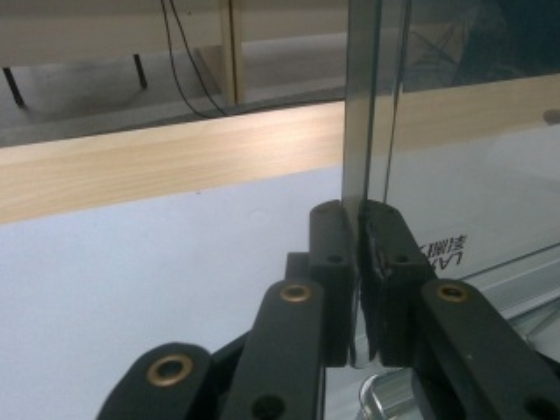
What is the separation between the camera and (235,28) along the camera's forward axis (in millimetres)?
1305

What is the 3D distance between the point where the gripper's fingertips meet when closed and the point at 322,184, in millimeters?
134

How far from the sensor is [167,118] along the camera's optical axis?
146.7cm

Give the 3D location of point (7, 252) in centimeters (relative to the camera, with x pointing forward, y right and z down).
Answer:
(20.2, -13.5, 2.1)

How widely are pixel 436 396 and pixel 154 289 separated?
0.15 metres

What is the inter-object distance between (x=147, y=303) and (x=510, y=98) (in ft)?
0.57

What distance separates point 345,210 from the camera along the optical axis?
0.353 ft

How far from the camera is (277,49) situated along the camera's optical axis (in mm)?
1809

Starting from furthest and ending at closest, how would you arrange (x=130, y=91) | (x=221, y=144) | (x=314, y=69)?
(x=314, y=69) → (x=130, y=91) → (x=221, y=144)

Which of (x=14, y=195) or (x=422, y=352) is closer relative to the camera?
(x=422, y=352)

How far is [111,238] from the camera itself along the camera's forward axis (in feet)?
0.69

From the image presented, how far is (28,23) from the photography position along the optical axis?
1116 mm

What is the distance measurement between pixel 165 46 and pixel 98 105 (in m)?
0.42

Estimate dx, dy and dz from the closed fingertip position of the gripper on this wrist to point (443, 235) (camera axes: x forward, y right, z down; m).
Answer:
(0.034, 0.045, 0.003)

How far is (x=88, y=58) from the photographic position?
1.23 meters

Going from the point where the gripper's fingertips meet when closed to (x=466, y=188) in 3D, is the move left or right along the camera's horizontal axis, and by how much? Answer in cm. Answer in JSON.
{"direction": "right", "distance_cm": 4.9}

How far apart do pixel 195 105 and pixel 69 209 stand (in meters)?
1.34

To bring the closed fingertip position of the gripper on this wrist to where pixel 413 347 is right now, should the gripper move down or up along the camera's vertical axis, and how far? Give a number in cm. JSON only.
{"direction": "down", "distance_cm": 2.1}

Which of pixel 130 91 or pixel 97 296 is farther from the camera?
pixel 130 91

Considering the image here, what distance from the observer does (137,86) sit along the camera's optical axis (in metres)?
1.59

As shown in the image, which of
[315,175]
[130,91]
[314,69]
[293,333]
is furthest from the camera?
[314,69]

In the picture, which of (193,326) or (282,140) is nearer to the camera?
(193,326)

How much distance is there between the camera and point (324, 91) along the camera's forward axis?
1601 millimetres

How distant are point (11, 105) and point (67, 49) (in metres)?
0.46

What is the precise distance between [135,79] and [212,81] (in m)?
0.31

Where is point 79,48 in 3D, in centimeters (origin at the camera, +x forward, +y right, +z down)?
(120.1, -60.1, -48.9)

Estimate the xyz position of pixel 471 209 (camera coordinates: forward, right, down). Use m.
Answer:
(0.146, 0.077, 0.000)
